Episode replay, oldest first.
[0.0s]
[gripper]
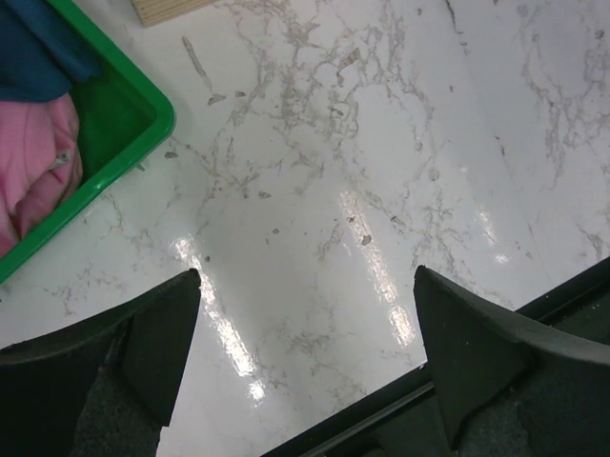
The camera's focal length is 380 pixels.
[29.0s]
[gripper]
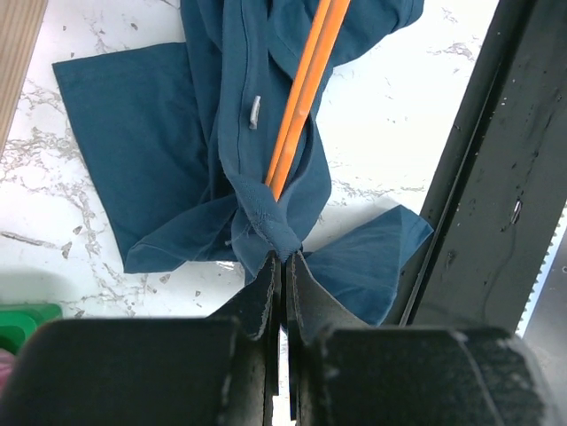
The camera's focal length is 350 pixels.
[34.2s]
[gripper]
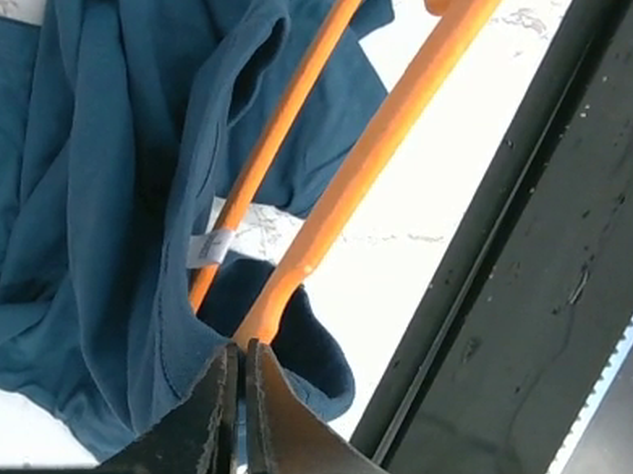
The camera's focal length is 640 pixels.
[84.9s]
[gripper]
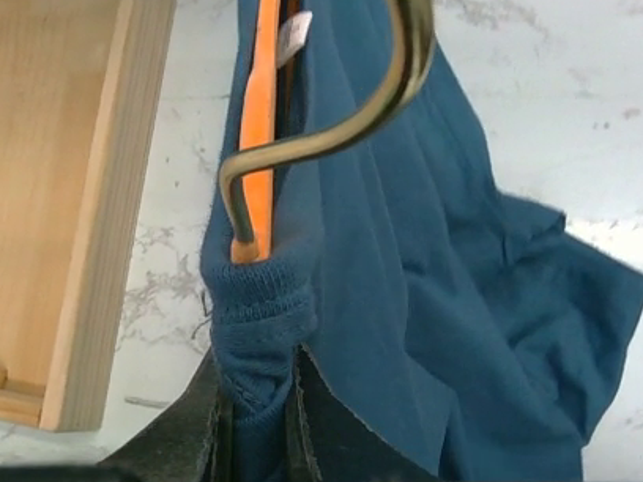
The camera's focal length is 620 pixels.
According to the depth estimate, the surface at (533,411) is 330 millimeters from the camera.
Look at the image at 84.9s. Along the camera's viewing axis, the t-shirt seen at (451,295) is 321 millimeters out.
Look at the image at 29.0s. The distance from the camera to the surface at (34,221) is 311 millimeters.
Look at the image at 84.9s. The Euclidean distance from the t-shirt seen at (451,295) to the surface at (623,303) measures 112 millimeters.
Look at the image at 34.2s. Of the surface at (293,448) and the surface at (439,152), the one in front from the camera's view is the surface at (293,448).
